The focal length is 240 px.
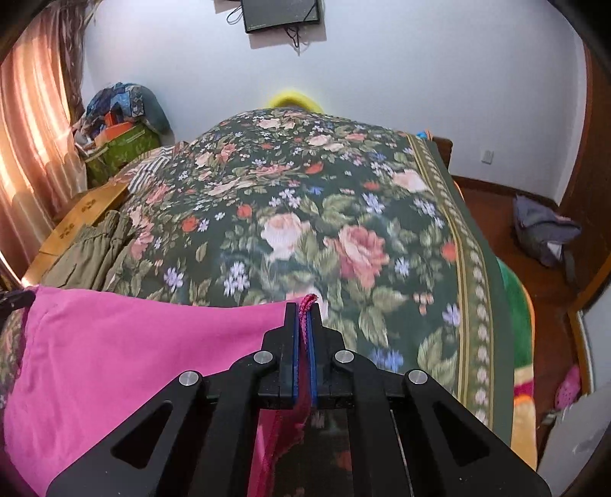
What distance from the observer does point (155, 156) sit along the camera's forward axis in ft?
2.73

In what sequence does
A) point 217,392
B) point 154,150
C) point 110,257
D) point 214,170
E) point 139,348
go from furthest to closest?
point 154,150, point 214,170, point 110,257, point 139,348, point 217,392

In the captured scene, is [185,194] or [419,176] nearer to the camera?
[419,176]

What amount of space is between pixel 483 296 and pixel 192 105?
1685 millimetres

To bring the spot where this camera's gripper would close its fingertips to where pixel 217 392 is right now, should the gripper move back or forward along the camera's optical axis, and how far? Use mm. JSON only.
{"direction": "back", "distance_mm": 66}

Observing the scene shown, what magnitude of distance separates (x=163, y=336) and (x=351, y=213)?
19.4 centimetres

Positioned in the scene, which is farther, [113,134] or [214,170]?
[113,134]

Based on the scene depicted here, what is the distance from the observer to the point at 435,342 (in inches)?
6.15

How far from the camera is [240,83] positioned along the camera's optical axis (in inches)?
42.95

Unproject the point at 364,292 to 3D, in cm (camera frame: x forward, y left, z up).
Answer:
(18.5, -5.4, -3.1)

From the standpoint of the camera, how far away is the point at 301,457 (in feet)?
0.37

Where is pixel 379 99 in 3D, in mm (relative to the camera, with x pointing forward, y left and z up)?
(1035, -449, 846)

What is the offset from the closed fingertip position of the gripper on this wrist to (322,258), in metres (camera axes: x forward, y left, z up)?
(0.070, -0.020, 0.033)

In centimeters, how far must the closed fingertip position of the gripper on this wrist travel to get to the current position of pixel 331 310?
5.7

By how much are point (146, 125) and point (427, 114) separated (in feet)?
5.90

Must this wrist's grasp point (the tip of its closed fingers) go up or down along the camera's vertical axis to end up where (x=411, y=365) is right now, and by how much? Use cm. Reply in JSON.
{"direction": "down", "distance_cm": 4.7}

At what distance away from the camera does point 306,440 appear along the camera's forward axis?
0.12 meters

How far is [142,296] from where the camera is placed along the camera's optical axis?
0.695 feet

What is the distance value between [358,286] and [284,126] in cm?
43.6

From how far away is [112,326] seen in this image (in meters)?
0.14

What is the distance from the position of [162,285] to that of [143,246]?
0.08 m

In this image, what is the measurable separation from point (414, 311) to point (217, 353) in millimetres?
152

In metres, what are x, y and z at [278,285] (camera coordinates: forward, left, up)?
(0.189, 0.016, -0.025)

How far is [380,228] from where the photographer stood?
0.21 meters

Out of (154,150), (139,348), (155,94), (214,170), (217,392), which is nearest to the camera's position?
(217,392)

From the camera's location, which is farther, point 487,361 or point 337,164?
point 337,164

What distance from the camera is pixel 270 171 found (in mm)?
347
